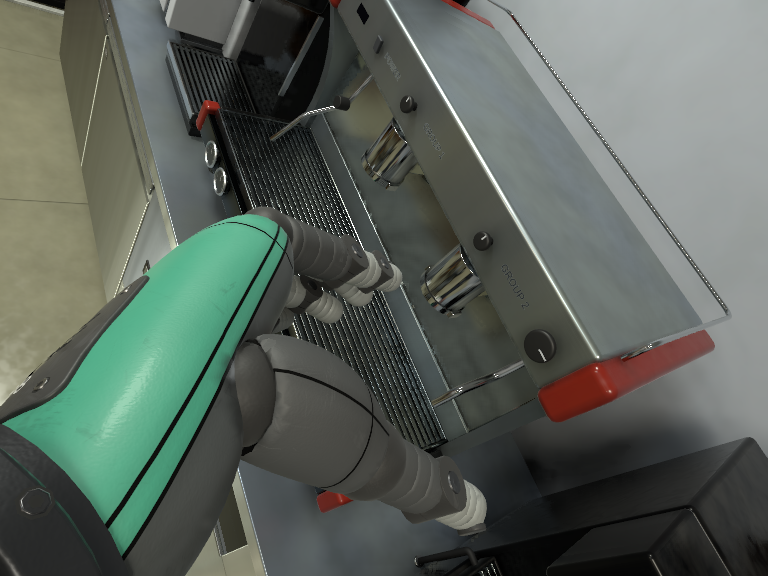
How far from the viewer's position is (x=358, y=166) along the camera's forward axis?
1.063m

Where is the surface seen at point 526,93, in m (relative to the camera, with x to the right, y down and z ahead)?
(0.297, -0.405, 0.982)

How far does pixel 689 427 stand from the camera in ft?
3.325

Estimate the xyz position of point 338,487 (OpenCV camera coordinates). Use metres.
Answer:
(-0.011, 0.049, 0.115)

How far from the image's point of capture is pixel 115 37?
129.5 centimetres

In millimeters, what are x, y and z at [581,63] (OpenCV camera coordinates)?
(480, -546, 1146)

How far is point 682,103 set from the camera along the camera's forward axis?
993 mm

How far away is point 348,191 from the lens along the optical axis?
1.085 metres

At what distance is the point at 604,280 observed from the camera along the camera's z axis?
0.697m

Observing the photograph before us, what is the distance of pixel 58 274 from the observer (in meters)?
1.611

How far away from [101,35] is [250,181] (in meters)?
0.862

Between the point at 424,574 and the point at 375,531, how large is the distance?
115 mm

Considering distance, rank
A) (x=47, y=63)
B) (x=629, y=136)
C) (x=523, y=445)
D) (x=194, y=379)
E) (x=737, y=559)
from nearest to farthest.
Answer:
(x=194, y=379) → (x=737, y=559) → (x=629, y=136) → (x=523, y=445) → (x=47, y=63)

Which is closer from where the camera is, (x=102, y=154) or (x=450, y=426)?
(x=450, y=426)

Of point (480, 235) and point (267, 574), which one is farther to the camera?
point (267, 574)

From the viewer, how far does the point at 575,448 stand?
3.962 feet

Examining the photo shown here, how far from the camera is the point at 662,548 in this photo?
0.515 meters

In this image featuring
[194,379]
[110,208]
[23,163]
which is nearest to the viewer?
[194,379]

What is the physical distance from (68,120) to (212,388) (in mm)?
2376

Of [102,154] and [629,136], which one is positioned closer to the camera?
[629,136]

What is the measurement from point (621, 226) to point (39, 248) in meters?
1.789

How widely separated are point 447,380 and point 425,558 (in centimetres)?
34.2

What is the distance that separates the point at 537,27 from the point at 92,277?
163.1 cm
